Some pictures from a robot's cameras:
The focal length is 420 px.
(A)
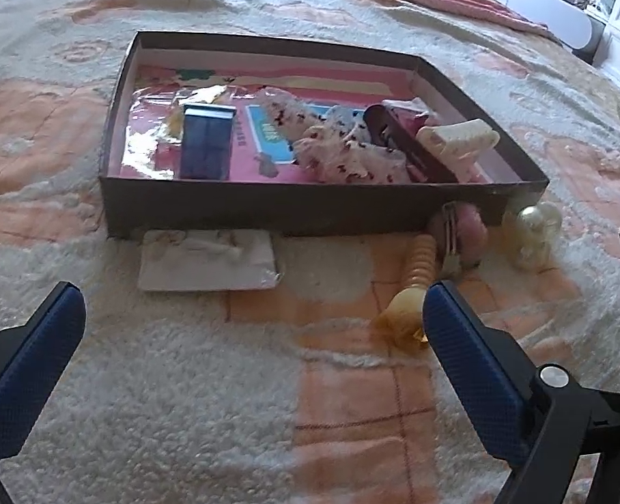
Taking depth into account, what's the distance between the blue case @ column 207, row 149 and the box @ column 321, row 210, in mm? about 76 mm
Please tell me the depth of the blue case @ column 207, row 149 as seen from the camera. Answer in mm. about 236 mm
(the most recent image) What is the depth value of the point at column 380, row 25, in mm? about 602 mm
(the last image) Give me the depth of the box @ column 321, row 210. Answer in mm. about 226 mm
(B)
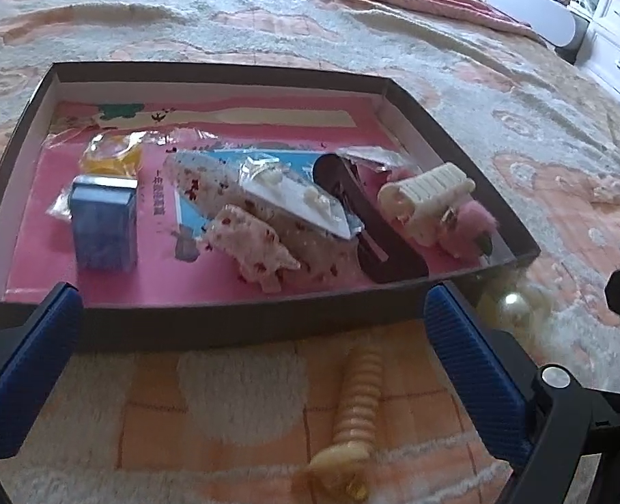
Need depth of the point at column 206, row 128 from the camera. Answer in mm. about 302 mm
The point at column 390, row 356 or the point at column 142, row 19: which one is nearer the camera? the point at column 390, row 356
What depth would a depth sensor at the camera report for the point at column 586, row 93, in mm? about 709 mm
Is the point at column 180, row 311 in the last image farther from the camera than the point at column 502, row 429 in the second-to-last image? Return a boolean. true
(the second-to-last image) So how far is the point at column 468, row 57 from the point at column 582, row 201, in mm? about 360 mm
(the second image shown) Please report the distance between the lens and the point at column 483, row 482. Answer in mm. about 164 mm
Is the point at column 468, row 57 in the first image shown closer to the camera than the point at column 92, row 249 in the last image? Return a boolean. false
